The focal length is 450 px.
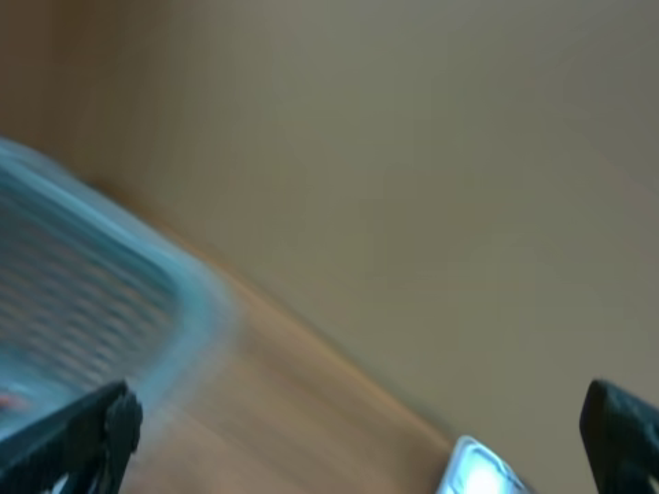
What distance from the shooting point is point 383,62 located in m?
0.581

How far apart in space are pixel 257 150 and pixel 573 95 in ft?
1.523

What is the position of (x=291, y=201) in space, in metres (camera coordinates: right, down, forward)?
(-0.061, -0.076, 0.743)

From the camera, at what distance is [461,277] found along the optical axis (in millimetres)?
657

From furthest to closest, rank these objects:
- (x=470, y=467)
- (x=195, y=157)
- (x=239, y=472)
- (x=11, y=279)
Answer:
(x=195, y=157) → (x=470, y=467) → (x=239, y=472) → (x=11, y=279)

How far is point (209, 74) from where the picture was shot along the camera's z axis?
715 mm

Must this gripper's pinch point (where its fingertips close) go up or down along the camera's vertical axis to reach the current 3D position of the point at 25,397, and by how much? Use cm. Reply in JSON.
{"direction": "down", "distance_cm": 13.1}

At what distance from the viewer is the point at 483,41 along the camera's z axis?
514 mm

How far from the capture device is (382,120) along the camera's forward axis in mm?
614

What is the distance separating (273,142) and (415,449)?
55.4 centimetres

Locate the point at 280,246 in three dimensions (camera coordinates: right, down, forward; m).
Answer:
(-0.084, -0.001, 0.793)

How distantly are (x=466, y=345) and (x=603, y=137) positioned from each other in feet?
1.198

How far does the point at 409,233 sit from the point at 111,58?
50.4cm

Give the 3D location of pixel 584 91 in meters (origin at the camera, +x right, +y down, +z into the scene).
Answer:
(0.291, -0.179, 0.487)

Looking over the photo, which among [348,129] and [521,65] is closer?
[521,65]

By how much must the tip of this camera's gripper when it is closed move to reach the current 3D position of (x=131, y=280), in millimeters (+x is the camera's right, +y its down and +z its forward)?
(-191, -2, 334)

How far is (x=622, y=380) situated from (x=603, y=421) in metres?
0.655

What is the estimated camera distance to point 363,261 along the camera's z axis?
0.727 metres

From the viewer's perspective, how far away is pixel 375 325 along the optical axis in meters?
0.768

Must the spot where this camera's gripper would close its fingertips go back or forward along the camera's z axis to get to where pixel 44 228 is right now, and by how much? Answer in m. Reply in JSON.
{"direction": "forward", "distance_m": 0.337}

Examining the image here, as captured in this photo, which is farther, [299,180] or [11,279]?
[299,180]

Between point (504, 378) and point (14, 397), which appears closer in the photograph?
point (14, 397)

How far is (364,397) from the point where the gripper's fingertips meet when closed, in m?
0.712

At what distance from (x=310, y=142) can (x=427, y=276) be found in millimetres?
273

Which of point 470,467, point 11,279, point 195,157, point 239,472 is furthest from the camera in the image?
point 195,157

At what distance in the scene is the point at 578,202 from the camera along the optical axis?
1.765ft

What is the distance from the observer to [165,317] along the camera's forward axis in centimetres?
43.4
